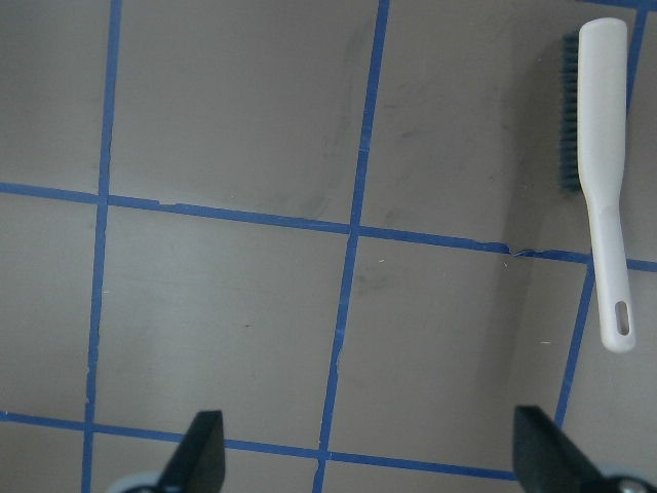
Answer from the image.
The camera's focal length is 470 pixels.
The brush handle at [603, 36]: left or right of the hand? Right, that's it.
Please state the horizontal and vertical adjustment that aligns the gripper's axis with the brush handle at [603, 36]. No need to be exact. Move 8 in to the right and 8 in up.
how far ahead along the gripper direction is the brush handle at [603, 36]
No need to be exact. 10 in in the pointing direction.
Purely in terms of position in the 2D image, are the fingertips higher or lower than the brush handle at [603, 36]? The fingertips are lower in the 2D image.
